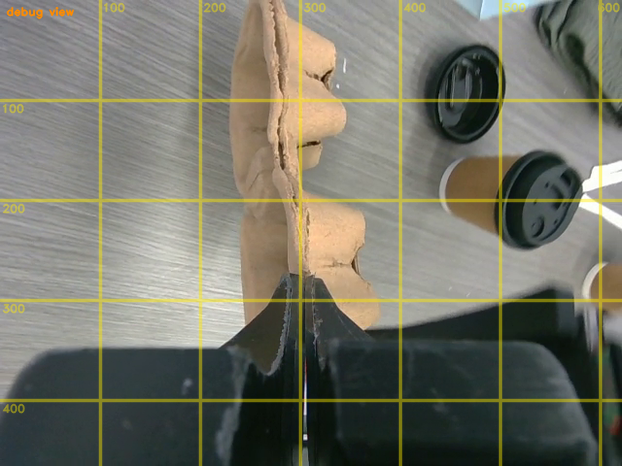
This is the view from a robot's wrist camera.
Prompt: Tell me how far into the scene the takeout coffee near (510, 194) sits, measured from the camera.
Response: About 313 mm

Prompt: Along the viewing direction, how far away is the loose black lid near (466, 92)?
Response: About 370 mm

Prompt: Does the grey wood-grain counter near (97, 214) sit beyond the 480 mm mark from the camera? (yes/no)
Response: No

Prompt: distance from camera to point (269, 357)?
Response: About 71 mm

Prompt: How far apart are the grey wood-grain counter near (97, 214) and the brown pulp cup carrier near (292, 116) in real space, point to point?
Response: About 172 mm

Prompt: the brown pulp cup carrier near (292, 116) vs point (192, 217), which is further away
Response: Point (192, 217)

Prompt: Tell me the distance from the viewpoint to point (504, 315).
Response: About 179 mm

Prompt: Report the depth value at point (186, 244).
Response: About 304 mm

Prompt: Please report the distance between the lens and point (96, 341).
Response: About 294 mm

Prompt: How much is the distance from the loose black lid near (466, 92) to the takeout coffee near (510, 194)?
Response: About 121 mm

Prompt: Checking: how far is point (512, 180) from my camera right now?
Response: About 310 mm

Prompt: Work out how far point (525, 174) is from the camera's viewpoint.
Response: About 310 mm

